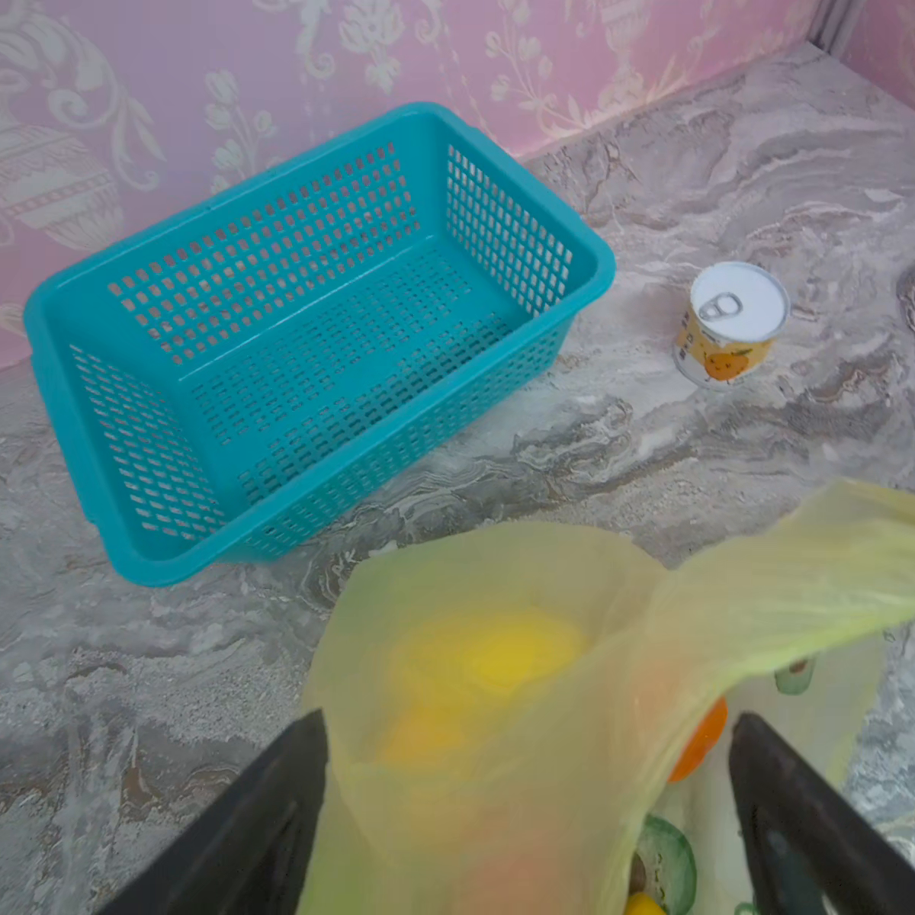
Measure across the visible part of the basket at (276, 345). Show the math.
Real size ~ 35.9 cm
Opposite edges: (66, 463), (578, 217)
Apparent size = sqrt((578 - 66)**2 + (463 - 217)**2) = 568 px
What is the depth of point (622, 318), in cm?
47.0
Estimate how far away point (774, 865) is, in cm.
8.0
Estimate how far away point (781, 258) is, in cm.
49.8
